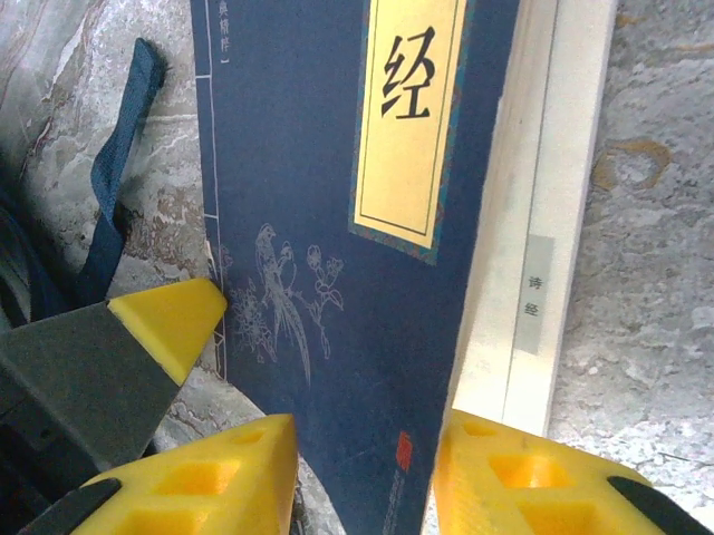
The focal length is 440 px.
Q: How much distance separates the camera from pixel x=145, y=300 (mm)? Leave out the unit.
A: 145
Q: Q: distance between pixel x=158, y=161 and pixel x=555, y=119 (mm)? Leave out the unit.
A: 166
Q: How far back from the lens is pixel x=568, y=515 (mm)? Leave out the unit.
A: 59
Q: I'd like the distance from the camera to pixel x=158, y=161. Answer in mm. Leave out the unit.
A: 193
